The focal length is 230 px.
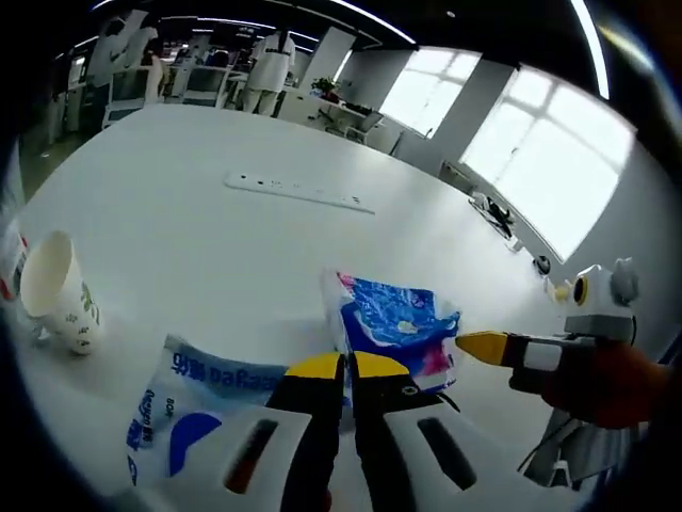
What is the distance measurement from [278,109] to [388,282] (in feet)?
9.666

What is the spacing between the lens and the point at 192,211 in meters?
0.235

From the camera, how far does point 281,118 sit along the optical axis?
8.085ft

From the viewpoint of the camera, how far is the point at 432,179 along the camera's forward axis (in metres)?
1.093

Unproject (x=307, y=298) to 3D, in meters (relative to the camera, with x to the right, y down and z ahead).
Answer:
(-0.042, 0.045, 0.229)

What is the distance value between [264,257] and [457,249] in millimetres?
470

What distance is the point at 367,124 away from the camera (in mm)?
2801

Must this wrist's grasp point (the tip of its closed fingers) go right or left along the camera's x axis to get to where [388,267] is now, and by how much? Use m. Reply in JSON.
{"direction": "right", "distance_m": 0.063}

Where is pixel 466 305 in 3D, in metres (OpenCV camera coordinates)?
(0.210, 0.091, 0.354)

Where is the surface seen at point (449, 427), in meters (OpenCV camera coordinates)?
(0.030, 0.052, 0.048)

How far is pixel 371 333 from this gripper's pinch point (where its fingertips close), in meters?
0.023

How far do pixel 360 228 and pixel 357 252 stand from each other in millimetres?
66

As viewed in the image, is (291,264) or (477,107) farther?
(477,107)

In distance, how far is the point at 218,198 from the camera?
276 millimetres

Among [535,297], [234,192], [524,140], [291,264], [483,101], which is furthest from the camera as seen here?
[483,101]

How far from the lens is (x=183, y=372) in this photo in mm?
110

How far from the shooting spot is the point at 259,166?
0.390 m

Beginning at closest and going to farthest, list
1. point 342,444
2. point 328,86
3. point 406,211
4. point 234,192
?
point 342,444 → point 234,192 → point 406,211 → point 328,86

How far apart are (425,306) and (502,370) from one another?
25.1 centimetres

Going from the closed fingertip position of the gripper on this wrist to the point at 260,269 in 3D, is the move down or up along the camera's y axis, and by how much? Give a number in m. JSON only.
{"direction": "up", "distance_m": 0.035}

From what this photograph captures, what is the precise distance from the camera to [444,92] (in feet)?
8.441

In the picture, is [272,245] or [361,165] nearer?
[272,245]

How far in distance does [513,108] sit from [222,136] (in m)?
2.972

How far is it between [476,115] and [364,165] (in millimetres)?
2621

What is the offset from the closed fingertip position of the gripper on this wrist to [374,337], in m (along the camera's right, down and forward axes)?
(0.020, 0.003, 0.014)

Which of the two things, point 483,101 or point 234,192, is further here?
point 483,101

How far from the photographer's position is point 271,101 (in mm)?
2025
